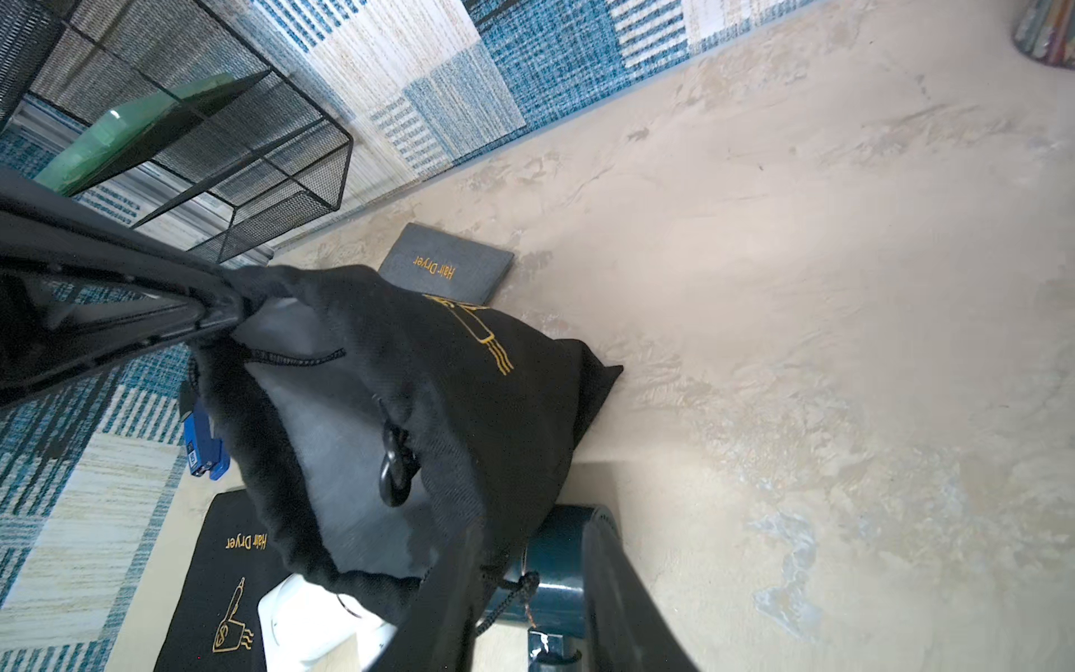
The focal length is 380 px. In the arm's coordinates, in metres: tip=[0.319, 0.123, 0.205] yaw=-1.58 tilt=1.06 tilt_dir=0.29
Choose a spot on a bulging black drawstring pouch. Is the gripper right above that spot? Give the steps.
Bulging black drawstring pouch: pixel (401, 414)
Spot straight below the gripper: (678, 561)
Gap right in the image ~ -0.059 m
Gap up in the image ~ 0.042 m
Image right, in the arm's axes = (cos(yaw), sin(yaw)) = (cos(-1.58), sin(-1.58)) = (-0.009, -1.000)
Image up, in the arm's axes = (-sin(yaw), cos(yaw)) = (1.000, -0.009)
Move = gap right * image right + gap up * image up = -0.059 * (-0.009, -1.000) + 0.042 * (1.000, -0.009) = (0.043, 0.059) m
Target = tip + move = (0.319, 0.123) + (0.043, 0.059) = (0.362, 0.182) m
Length of the move = sqrt(0.043**2 + 0.059**2) = 0.073 m
Lined up (within 0.02 m)? 0.073 >= 0.02, so no
